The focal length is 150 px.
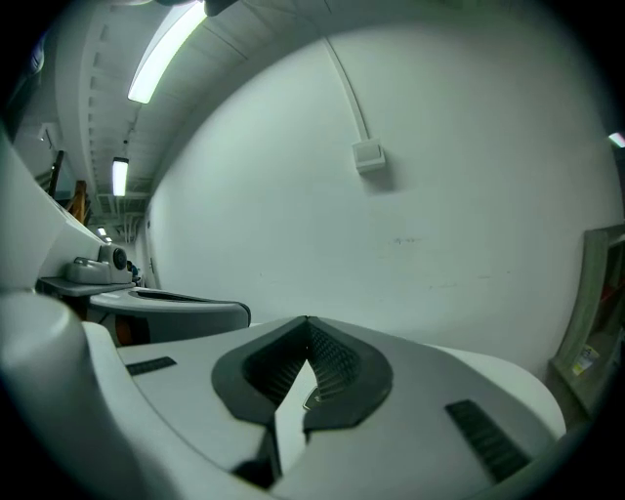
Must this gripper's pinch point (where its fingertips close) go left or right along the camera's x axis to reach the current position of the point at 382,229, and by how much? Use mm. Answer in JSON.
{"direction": "right", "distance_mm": 229}

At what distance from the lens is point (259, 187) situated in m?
0.619

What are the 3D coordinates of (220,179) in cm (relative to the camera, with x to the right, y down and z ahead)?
(-53.2, -40.0, 75.2)

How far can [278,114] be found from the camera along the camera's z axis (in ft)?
1.774

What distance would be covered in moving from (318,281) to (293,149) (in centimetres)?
52.7

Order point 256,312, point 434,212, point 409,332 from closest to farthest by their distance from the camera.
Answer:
point 434,212
point 409,332
point 256,312

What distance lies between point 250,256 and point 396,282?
622 millimetres

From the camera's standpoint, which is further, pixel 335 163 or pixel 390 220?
pixel 335 163

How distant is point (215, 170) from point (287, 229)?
681 millimetres

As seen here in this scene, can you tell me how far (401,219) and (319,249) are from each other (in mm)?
286

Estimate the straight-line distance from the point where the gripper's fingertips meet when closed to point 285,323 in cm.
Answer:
1.5

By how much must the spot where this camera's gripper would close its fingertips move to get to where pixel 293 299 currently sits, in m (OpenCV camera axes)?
(-0.063, 0.167, 0.488)

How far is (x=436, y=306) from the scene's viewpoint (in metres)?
0.366

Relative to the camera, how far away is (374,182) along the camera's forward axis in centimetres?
42.0

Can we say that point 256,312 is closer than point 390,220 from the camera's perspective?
No

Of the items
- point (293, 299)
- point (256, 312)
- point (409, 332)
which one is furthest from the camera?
point (256, 312)

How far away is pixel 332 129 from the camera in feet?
1.483

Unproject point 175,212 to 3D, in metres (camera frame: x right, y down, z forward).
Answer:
(-1.336, -0.340, 1.144)

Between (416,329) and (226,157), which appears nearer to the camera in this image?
(416,329)

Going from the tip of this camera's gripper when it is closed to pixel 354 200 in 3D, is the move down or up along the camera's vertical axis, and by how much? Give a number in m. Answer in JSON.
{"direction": "up", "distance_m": 0.201}

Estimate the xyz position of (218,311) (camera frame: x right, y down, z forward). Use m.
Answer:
(-0.060, 0.042, 0.083)

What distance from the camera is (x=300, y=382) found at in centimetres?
30.3

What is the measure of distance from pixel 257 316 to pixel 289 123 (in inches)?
36.75

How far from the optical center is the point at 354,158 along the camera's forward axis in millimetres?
396

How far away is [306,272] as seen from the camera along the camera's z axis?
557 millimetres

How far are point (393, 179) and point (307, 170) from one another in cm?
30.0

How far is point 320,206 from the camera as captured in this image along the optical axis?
505mm
